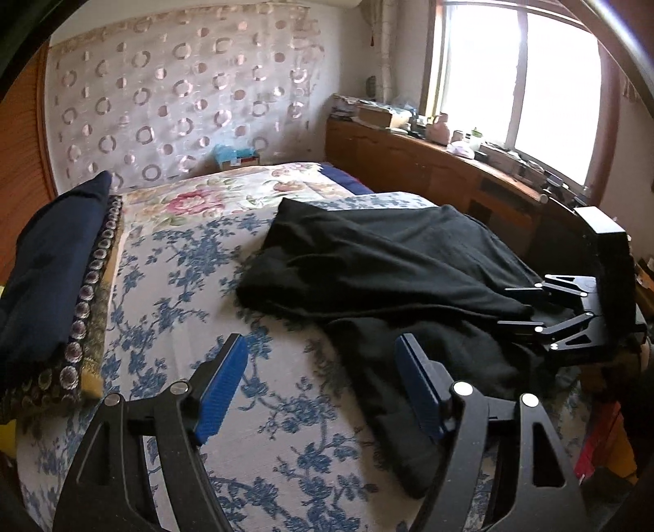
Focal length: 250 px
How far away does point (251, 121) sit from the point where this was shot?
169 cm
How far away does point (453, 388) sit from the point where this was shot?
7 cm
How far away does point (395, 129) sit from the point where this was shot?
152 cm
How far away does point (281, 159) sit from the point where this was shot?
201 cm
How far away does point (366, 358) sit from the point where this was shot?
18 cm
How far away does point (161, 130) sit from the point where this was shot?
136 cm
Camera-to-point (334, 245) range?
25 cm
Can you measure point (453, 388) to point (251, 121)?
213 cm
